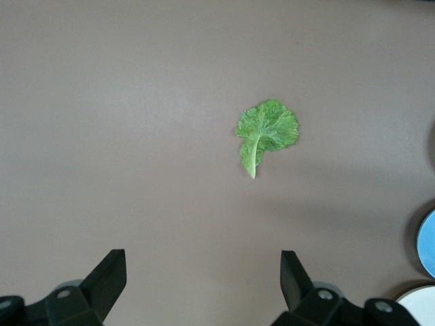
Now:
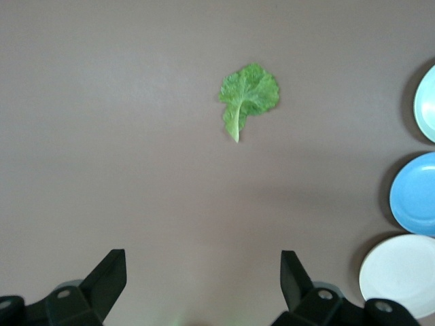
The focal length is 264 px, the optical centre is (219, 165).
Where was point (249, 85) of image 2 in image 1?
[268, 120]
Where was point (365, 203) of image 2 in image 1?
[389, 247]
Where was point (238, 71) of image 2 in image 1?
[256, 106]
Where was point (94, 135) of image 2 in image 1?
[108, 165]
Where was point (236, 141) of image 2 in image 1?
[252, 177]
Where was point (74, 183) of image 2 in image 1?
[85, 212]
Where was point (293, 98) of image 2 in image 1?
[313, 135]
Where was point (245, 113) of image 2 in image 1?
[263, 149]
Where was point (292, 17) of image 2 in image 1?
[313, 54]
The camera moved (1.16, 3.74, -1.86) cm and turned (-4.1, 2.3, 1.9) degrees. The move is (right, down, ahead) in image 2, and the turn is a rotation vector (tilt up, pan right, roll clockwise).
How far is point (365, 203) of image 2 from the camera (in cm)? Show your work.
Same point in image 1: (389, 247)
Lens distortion: small
Without the rotation = (389, 247) rotated by (4.1, -2.3, -1.9) degrees = (374, 220)
Shift in y = 220 - 203 = 17 px
Pixels from centre = 220 - 165 = 55 px
Depth = (focal length * move down - pixels from centre * move ahead) / shift = (264 * 3.74 - 55 * (-1.86)) / 17 = (987.36 - (-102.3)) / 17 = 1089.66 / 17 = 64.1 cm
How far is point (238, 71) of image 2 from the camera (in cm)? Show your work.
Same point in image 1: (256, 106)
Lens distortion: small
Without the rotation = (256, 106) rotated by (4.1, -2.3, -1.9) degrees = (244, 85)
Shift in y = 85 - 71 = 14 px
Pixels from centre = 85 - 165 = -80 px
Depth = (focal length * move down - pixels from centre * move ahead) / shift = (264 * 3.74 - (-80) * (-1.86)) / 14 = (987.36 - 148.8) / 14 = 838.56 / 14 = 59.9 cm
